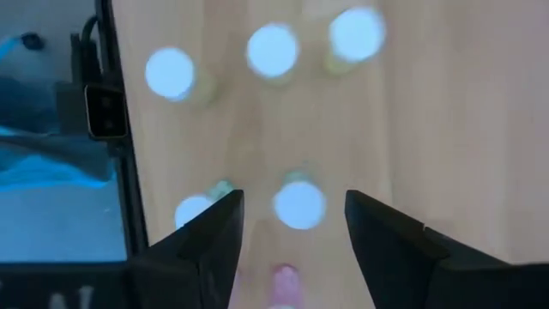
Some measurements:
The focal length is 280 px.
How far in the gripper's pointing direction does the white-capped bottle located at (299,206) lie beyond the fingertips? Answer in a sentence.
The along-axis distance from the fingertips to the white-capped bottle located at (299,206) works out to 3 cm.

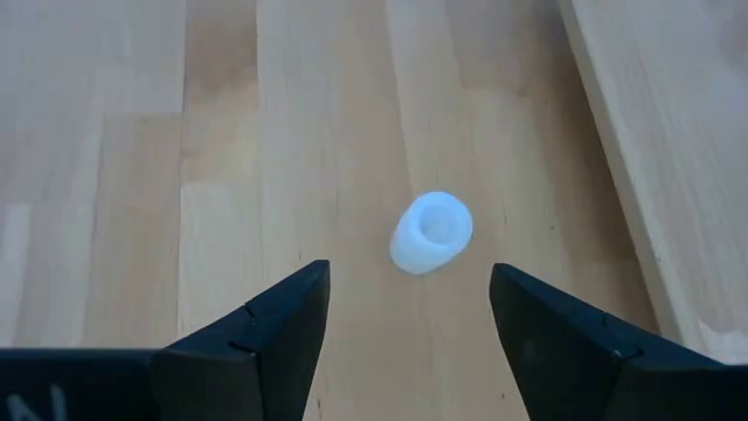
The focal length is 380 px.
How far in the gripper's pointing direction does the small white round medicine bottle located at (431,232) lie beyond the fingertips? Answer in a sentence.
The along-axis distance from the fingertips to the small white round medicine bottle located at (431,232) works out to 6 cm.

